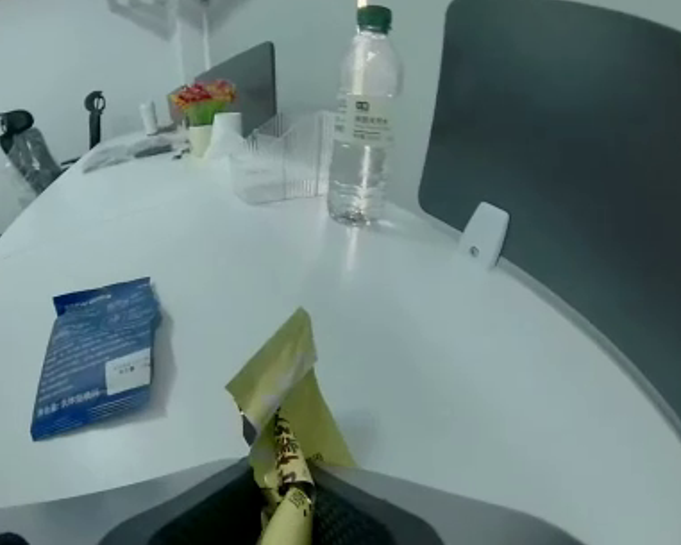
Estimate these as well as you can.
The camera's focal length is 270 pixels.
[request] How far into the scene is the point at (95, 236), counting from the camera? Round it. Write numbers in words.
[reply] twenty-four centimetres
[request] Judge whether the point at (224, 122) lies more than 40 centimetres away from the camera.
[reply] yes
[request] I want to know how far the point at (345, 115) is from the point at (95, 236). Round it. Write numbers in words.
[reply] thirty-one centimetres
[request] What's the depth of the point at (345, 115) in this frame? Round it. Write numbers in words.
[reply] twenty-six centimetres
